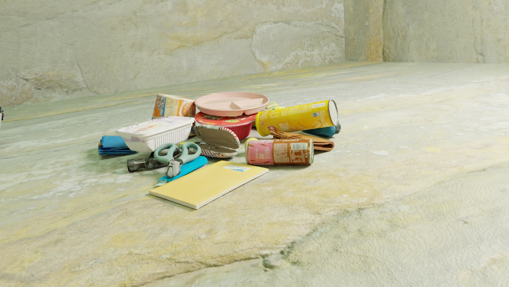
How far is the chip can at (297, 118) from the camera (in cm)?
97.2
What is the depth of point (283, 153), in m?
0.78
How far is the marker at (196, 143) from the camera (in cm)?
102.6
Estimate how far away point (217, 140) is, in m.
0.89
